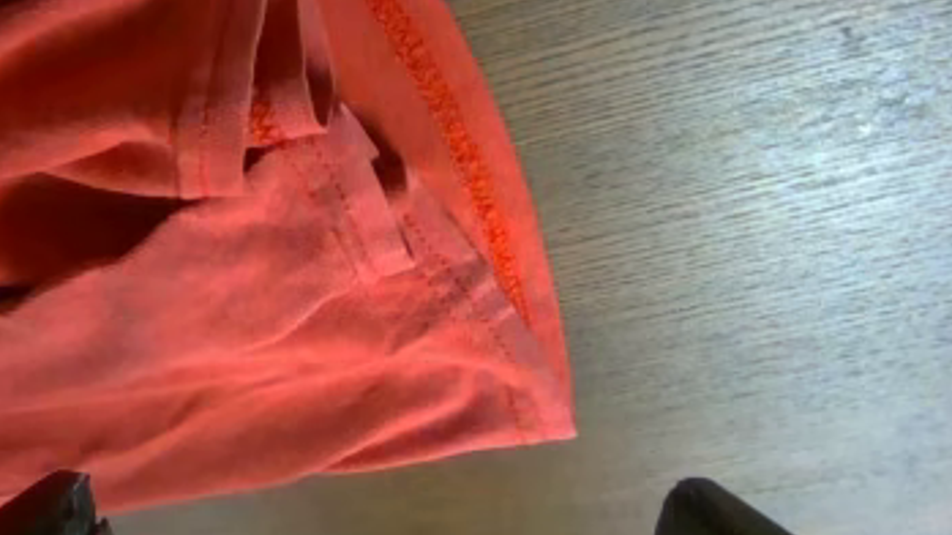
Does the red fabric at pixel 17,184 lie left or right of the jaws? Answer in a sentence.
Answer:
In the photo, the red fabric at pixel 17,184 is found to the left of the gripper.
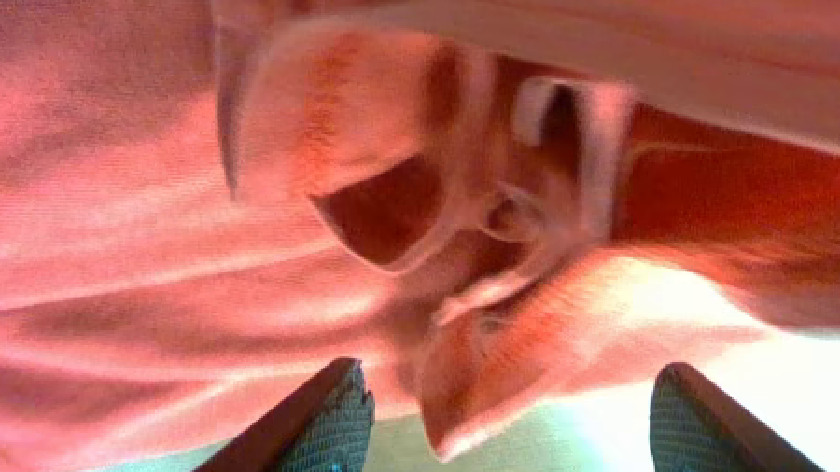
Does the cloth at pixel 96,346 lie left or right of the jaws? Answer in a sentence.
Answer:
In the photo, the cloth at pixel 96,346 is found to the left of the gripper.
